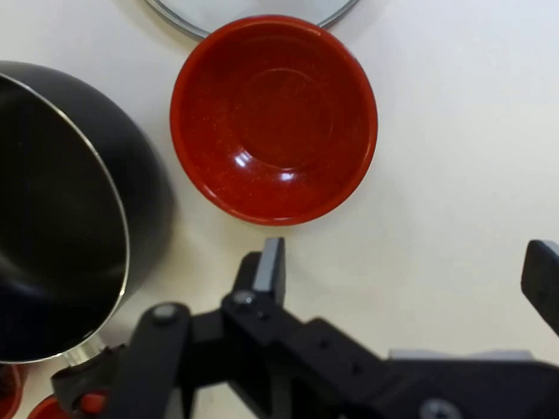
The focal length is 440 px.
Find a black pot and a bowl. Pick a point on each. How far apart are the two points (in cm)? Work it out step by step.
Black pot: pixel (56, 199), depth ~ 43.2 cm
Bowl: pixel (273, 117), depth ~ 38.1 cm
Difference in the image plane ~ 23.1 cm
Depth difference = 43.2 - 38.1 = 5.1 cm
Total distance = sqrt(difference in the image plane**2 + depth difference**2) = sqrt(23.1**2 + 5.1**2) = 23.7 cm
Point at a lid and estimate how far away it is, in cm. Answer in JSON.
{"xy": [199, 9], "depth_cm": 36.8}
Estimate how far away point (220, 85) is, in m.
0.35
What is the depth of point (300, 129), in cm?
38.2
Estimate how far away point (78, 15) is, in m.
0.38
